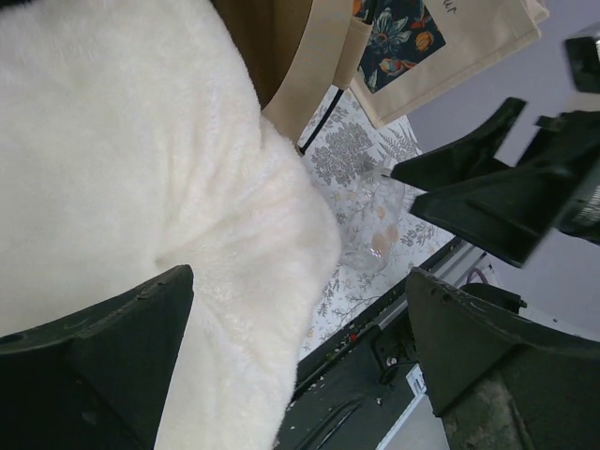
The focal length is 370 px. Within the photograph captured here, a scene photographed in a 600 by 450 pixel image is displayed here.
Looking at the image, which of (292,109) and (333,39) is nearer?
(333,39)

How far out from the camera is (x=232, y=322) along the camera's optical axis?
277 mm

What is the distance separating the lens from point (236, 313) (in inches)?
11.04

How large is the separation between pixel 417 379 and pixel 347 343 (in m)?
0.14

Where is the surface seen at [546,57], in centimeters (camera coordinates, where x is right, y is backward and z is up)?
(39.3, -58.0, 27.4)

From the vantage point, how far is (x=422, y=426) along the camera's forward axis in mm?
513

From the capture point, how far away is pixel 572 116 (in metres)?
0.22

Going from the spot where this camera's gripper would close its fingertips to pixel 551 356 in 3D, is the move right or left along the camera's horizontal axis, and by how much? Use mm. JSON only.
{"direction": "right", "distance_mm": 45}

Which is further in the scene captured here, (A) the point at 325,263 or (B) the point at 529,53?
(B) the point at 529,53

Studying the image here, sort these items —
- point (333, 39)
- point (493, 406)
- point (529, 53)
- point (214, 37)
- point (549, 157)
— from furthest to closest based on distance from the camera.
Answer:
point (529, 53), point (333, 39), point (214, 37), point (549, 157), point (493, 406)

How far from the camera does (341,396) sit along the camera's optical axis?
1.448 feet

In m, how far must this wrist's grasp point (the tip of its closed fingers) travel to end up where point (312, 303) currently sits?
0.19

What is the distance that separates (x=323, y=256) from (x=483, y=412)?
0.26 meters

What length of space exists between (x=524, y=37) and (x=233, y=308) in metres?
0.49

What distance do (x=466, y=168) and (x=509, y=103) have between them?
0.203ft

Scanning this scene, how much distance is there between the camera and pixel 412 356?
1.733 feet

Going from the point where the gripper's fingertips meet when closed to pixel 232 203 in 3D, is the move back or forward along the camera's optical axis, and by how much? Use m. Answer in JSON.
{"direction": "forward", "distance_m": 0.138}

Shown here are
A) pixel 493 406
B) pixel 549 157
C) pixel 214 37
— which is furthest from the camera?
pixel 214 37

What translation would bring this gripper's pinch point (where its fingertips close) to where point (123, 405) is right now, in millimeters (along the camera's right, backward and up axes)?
(-44, 56, -26)

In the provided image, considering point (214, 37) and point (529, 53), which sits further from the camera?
point (529, 53)

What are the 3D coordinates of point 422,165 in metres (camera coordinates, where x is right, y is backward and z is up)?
(0.106, -0.321, 0.055)

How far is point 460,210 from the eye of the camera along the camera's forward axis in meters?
0.24

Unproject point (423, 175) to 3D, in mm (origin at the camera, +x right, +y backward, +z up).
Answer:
(108, -324, 47)

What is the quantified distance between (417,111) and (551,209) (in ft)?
1.82

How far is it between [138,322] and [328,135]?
488mm

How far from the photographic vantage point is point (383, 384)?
1.590 feet

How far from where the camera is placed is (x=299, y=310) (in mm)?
316
